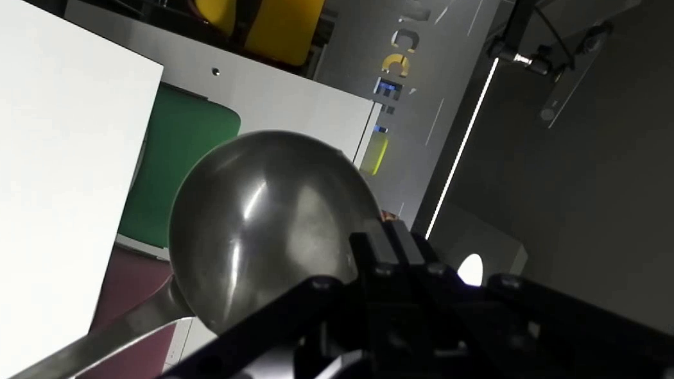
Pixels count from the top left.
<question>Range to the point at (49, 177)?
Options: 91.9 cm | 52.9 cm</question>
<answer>52.9 cm</answer>
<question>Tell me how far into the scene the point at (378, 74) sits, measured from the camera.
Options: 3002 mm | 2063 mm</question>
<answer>2063 mm</answer>
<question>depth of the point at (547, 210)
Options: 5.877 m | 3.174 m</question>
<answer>3.174 m</answer>
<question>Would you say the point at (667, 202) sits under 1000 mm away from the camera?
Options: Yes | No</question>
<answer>No</answer>
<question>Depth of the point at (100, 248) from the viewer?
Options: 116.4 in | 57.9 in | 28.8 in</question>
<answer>28.8 in</answer>
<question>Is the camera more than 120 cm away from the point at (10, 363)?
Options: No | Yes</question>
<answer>No</answer>
